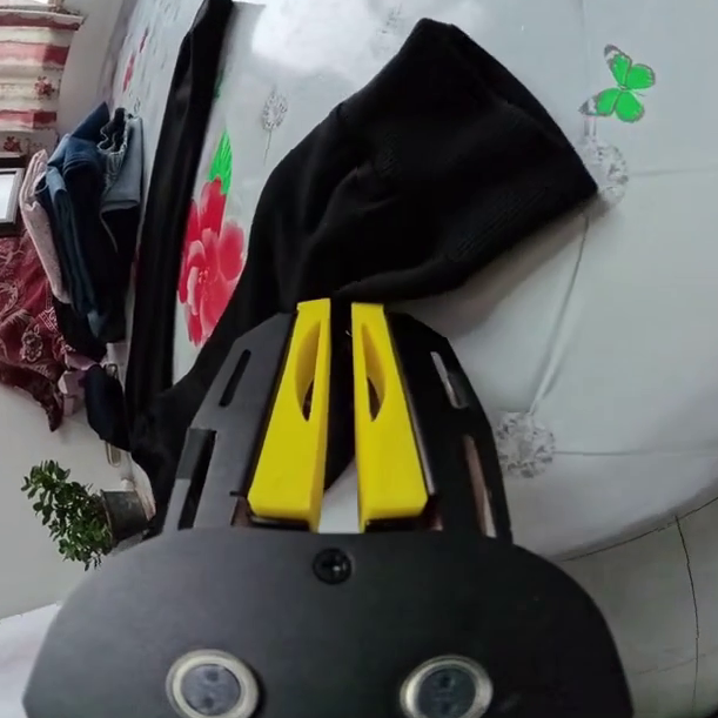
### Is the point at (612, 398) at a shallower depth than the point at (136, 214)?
yes

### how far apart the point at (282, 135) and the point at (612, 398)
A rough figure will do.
roughly 10 inches

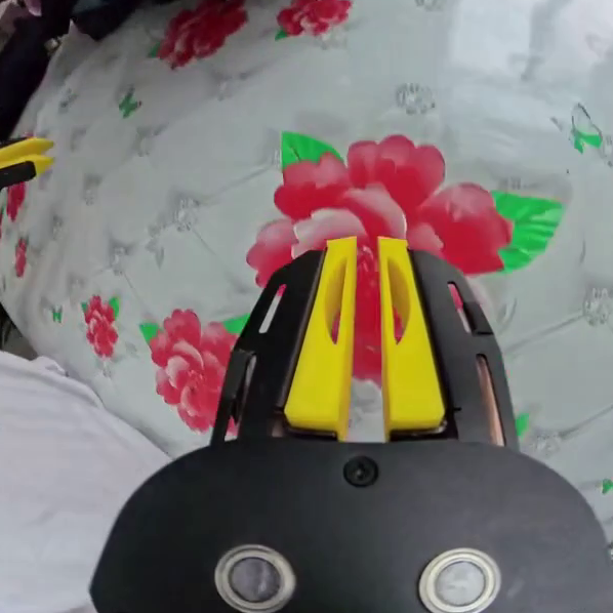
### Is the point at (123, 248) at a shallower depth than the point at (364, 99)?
no

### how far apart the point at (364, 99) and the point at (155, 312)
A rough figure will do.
roughly 11 inches

